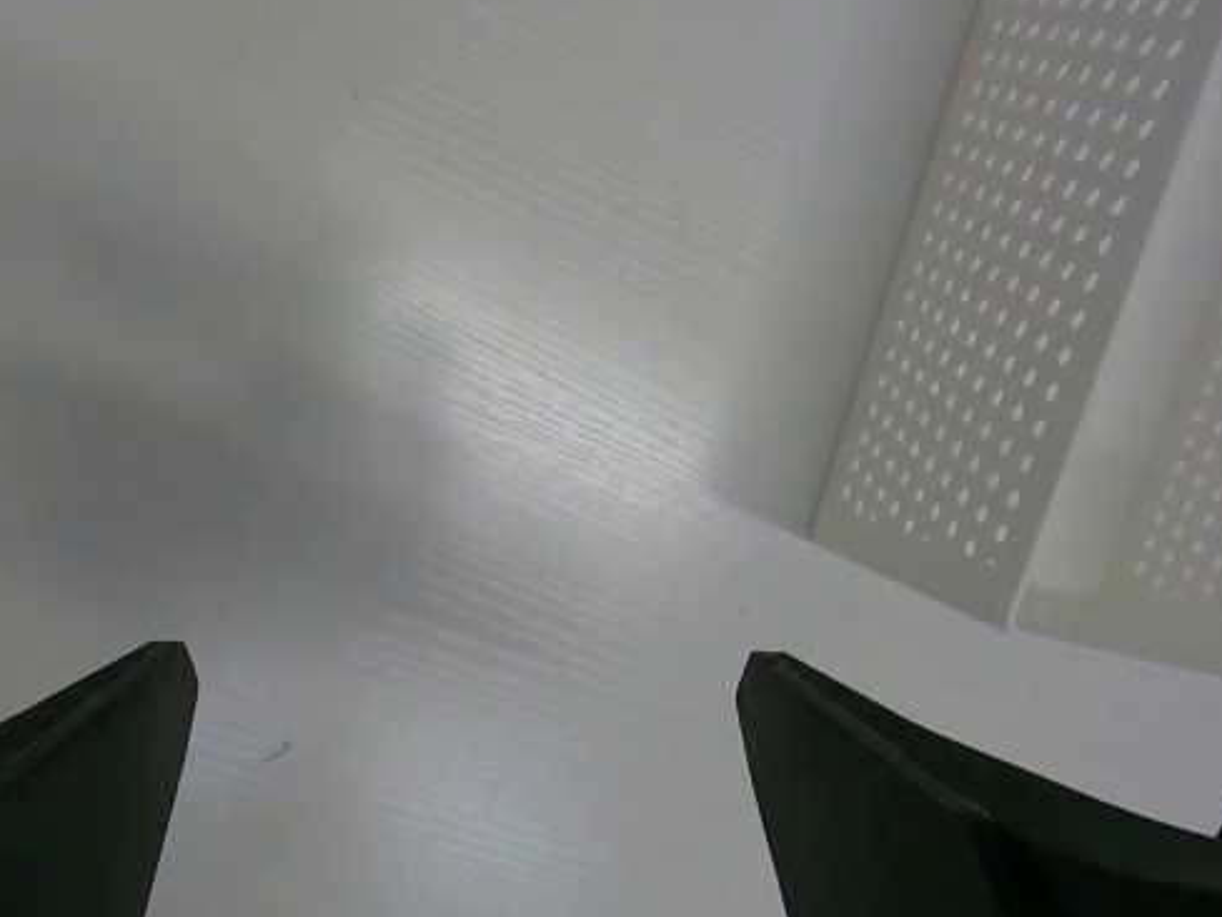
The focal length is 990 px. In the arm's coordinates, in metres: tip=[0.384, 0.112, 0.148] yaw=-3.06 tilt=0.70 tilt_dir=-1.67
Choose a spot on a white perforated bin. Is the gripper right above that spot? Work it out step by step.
White perforated bin: pixel (1045, 464)
Where the gripper would land: (384, 513)
Offset right in the image ≈ 0.153 m
Offset up in the image ≈ 0.022 m
Image right, in the arm's axes = (cos(yaw), sin(yaw)) = (cos(-3.06), sin(-3.06)) = (-0.997, -0.082)
Image up, in the arm's axes = (-sin(yaw), cos(yaw)) = (0.082, -0.997)
Move = offset right × image right + offset up × image up = 0.153 × (-0.997, -0.082) + 0.022 × (0.082, -0.997) = (-0.151, -0.034) m
New position = tip + move = (0.384, 0.112) + (-0.151, -0.034) = (0.233, 0.078) m
Length of the move = √((-0.151)² + (-0.034)²) = 0.155 m
Lined up (within 0.02 m)? 0.155 ≥ 0.02, so no
